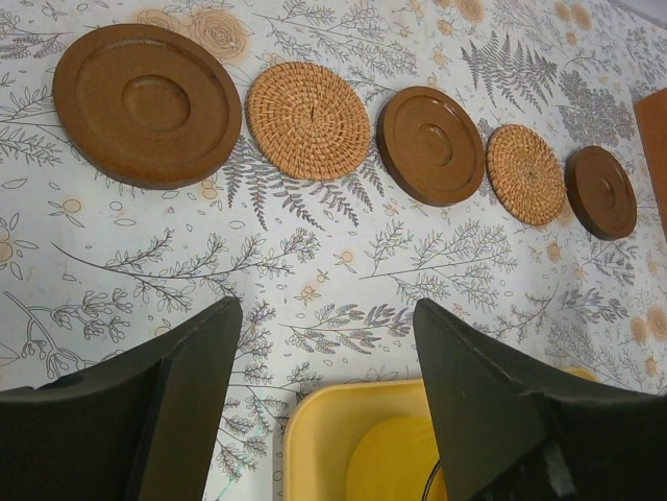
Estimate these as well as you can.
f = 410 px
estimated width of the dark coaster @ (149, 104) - 10.9 cm.
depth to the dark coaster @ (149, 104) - 25.4 cm.
